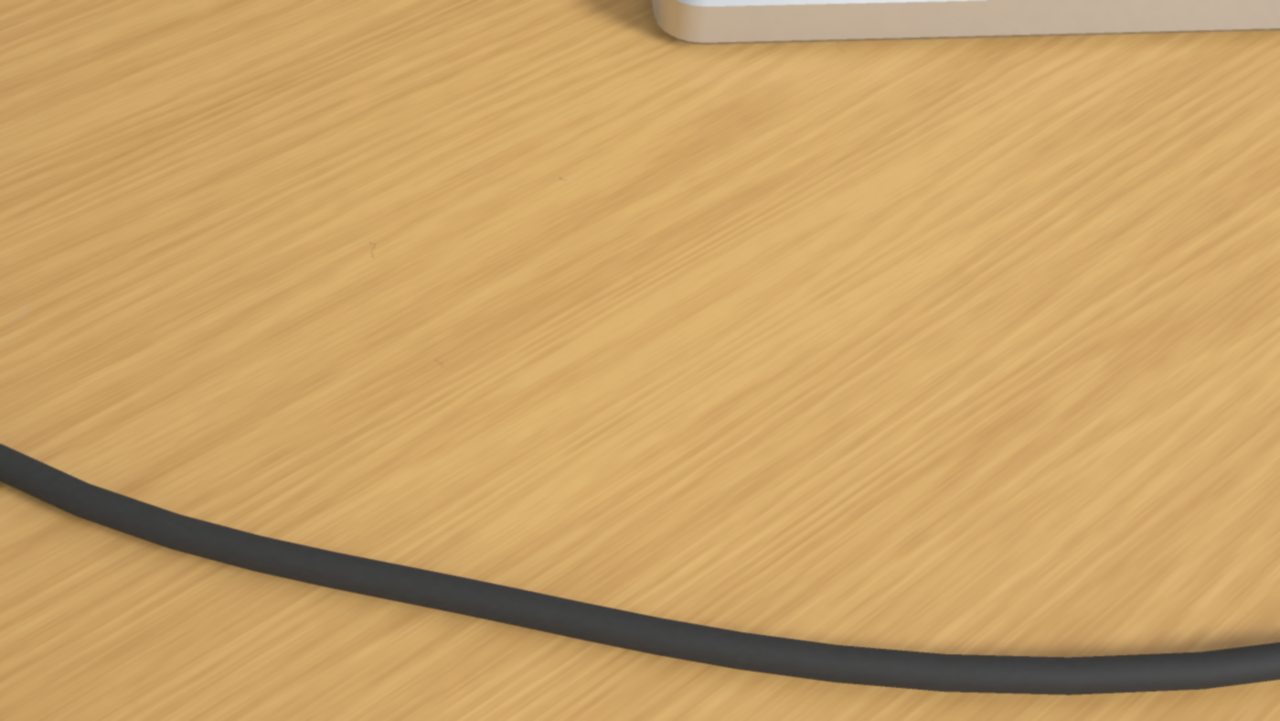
What's the depth to the surface at 50,392?
=> 0.217 m.
What's the depth to the surface at 1152,676?
=> 0.188 m.
What's the depth to the surface at 297,32?
=> 0.275 m.
What's the depth to the surface at 594,76?
=> 0.270 m.
What's the depth to the surface at 225,694?
=> 0.186 m.
What's the depth to the surface at 1235,515?
=> 0.211 m.
How far into the scene is the surface at 225,172, counting from the camera?
=> 0.250 m.
